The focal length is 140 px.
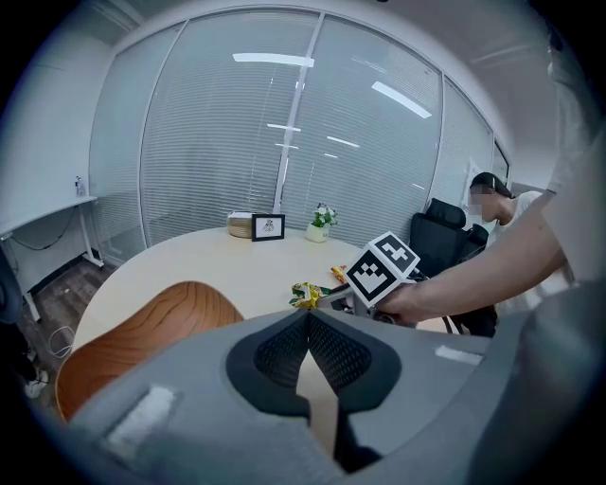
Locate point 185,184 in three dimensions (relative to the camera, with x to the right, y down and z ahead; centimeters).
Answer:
(-76.2, -35.7, 72.1)

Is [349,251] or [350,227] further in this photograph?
[350,227]

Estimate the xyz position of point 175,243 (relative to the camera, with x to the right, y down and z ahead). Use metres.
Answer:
(-0.460, 0.013, 0.408)

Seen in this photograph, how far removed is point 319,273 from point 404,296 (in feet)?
0.944

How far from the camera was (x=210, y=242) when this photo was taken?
0.475 metres

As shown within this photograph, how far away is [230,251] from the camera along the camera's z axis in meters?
0.455

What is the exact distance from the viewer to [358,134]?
0.706m

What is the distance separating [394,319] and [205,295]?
0.909 feet

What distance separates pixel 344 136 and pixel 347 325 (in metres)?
0.933

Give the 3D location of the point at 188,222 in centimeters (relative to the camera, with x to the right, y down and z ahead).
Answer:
(-77.9, -12.2, 80.6)

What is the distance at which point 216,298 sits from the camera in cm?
17.3

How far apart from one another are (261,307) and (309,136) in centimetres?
84.7

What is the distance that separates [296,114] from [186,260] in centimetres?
87.9

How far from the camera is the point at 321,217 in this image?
0.632 m

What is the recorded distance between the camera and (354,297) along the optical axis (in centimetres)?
20.8

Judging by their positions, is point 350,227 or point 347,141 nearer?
point 347,141

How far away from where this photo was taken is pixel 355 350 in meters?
0.059

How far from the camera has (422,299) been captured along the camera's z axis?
0.149 m

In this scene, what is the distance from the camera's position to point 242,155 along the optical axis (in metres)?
0.710

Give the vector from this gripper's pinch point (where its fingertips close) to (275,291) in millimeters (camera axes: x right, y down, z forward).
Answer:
(-79, 69, 217)

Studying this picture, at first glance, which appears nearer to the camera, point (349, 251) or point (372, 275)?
point (372, 275)

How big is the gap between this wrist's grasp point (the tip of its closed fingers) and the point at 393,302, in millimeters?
134

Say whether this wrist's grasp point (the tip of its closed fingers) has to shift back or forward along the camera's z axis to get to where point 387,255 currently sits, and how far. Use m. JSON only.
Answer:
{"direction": "forward", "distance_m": 0.055}

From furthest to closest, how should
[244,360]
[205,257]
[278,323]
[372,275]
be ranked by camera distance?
[205,257] → [372,275] → [278,323] → [244,360]

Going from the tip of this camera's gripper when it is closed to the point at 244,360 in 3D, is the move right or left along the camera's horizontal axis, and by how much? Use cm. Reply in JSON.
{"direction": "left", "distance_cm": 3.3}

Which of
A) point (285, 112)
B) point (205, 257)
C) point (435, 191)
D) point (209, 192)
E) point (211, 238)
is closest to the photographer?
point (205, 257)

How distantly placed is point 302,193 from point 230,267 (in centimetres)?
59.7
